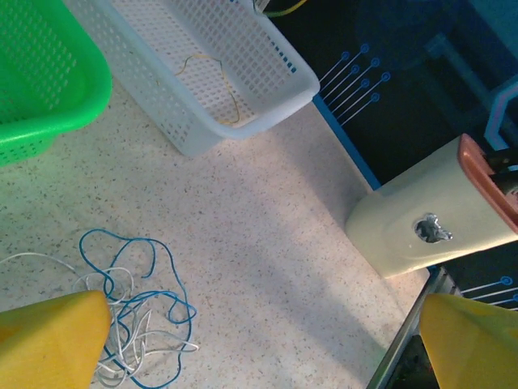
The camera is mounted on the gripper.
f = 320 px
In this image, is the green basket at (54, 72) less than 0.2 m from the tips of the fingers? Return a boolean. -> False
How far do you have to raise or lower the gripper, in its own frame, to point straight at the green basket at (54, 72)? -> Up: 0.042 m
